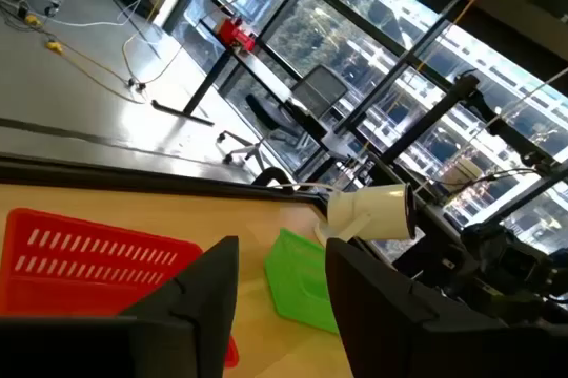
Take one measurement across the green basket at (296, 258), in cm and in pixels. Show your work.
Actual span ≈ 11.9 cm
Edges: (289, 231), (305, 322)
Apparent span = √((305 − 289)² + (322 − 231)²) = 92 px
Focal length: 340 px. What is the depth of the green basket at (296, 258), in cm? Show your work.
Depth = focal length × actual span / apparent span = 340 × 11.9 / 92 = 44.0 cm
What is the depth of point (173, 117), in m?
2.971
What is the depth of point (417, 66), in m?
3.258
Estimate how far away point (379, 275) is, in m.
0.077
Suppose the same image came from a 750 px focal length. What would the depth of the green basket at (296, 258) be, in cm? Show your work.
Depth = focal length × actual span / apparent span = 750 × 11.9 / 92 = 97.0 cm
